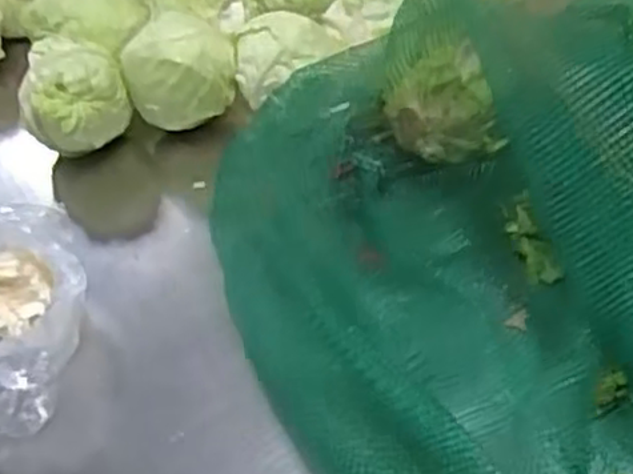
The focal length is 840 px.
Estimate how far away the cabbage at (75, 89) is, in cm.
83.7
